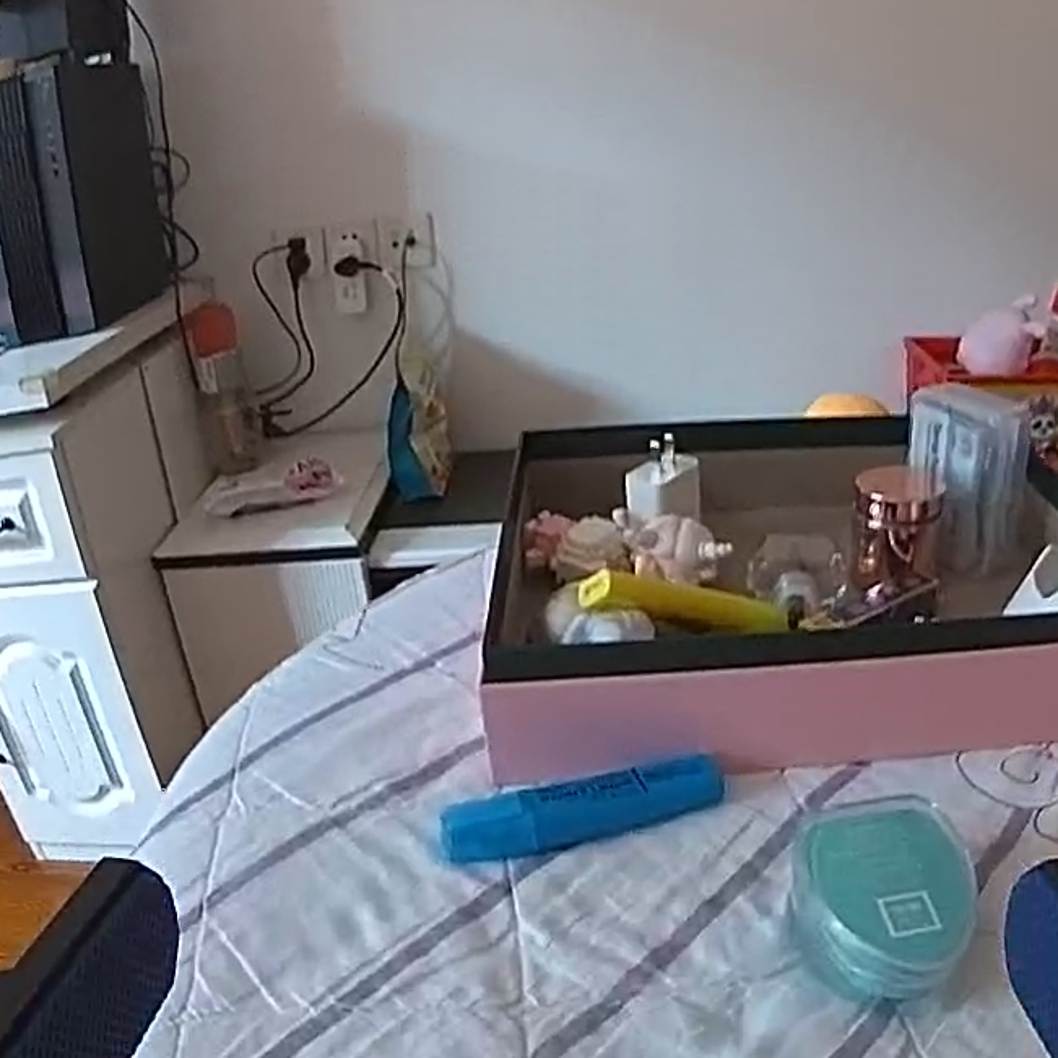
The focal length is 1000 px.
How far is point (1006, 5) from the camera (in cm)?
127.7
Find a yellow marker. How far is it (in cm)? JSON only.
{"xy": [689, 605], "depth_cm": 40.1}
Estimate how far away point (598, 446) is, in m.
0.561
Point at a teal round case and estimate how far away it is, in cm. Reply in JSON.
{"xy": [888, 907], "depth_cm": 27.0}
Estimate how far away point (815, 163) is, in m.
1.403
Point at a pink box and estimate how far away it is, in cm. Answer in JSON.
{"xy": [836, 702], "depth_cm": 36.2}
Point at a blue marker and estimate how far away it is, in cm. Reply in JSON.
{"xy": [584, 805], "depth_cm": 34.5}
